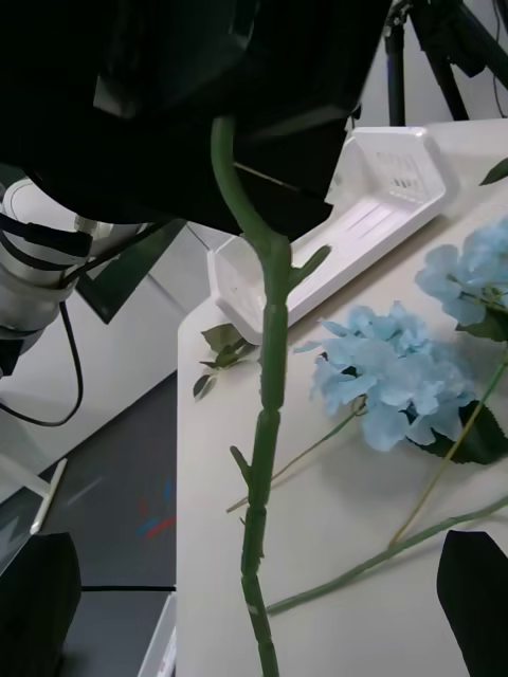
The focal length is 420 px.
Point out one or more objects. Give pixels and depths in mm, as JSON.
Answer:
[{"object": "held stem", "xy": [266, 423], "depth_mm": 107}]

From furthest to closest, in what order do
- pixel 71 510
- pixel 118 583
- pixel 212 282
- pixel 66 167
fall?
pixel 71 510, pixel 118 583, pixel 212 282, pixel 66 167

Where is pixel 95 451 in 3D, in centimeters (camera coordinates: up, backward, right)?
(-72.4, -269.3, -99.3)

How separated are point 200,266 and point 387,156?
1639mm

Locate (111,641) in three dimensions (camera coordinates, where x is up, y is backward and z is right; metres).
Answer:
(-1.116, -1.519, -0.506)

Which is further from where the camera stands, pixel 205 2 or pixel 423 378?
pixel 423 378

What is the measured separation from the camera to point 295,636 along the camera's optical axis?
31.3cm

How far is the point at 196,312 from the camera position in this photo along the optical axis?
3.269ft

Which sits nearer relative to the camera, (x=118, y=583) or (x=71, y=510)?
(x=118, y=583)

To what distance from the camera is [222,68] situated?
58 millimetres

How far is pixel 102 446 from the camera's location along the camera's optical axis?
2.682 m

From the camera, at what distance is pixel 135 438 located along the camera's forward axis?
2.438 meters

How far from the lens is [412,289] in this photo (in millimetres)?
518

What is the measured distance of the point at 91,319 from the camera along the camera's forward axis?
7.696 ft

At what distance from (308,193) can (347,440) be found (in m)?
0.330

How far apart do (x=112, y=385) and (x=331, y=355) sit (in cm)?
242.5

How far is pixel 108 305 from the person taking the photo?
4.282 feet
